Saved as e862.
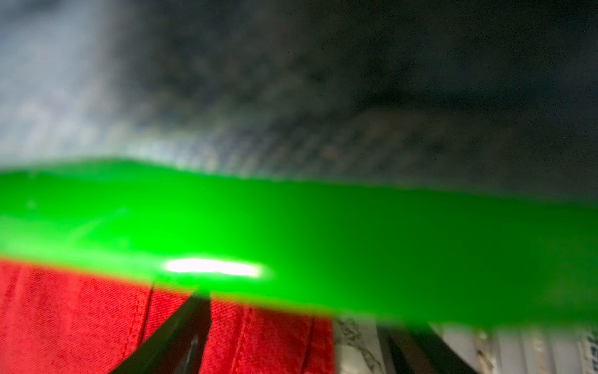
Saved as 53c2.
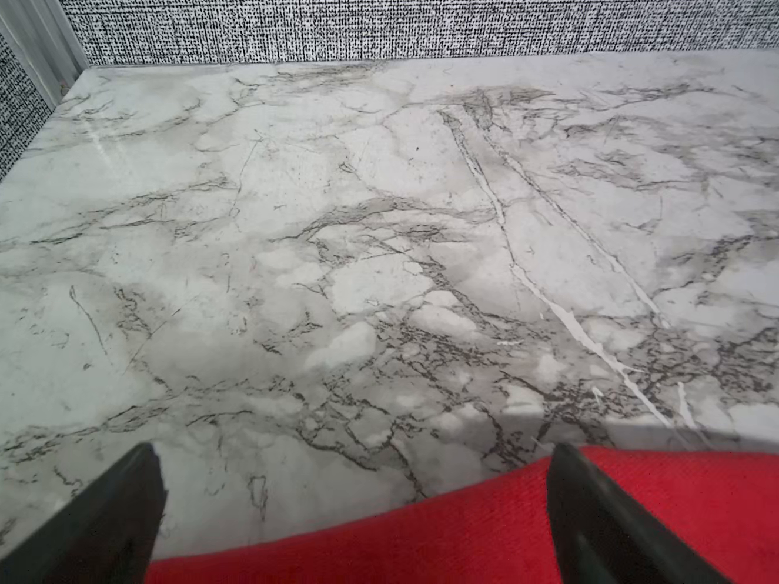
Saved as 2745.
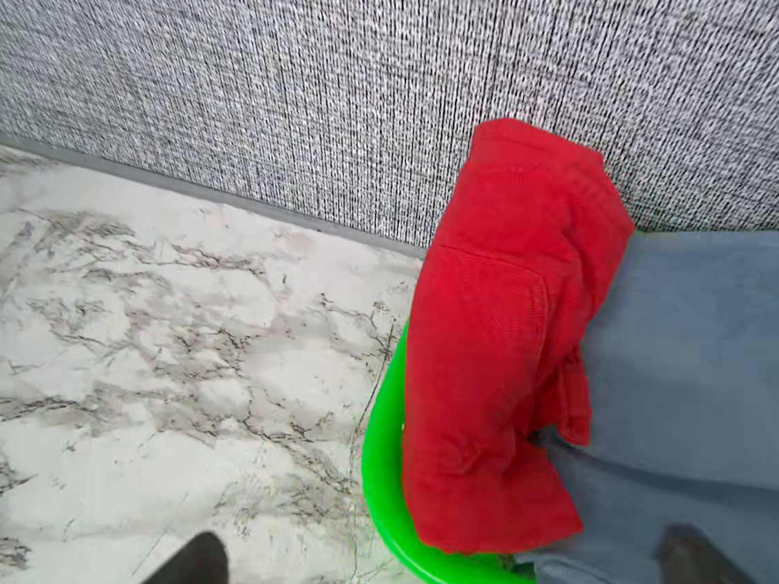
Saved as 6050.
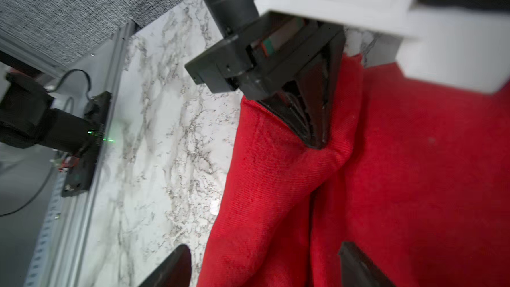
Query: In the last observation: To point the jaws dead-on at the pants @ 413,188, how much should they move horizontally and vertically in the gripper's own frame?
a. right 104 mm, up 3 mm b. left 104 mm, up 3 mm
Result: a. right 104 mm, up 3 mm
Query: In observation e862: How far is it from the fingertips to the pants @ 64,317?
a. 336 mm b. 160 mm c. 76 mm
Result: b. 160 mm
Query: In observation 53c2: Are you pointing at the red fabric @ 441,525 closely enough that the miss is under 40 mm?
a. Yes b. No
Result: b. No
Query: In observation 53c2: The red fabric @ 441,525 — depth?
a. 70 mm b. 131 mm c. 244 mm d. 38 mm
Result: b. 131 mm
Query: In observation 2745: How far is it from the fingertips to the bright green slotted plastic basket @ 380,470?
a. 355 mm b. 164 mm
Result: b. 164 mm
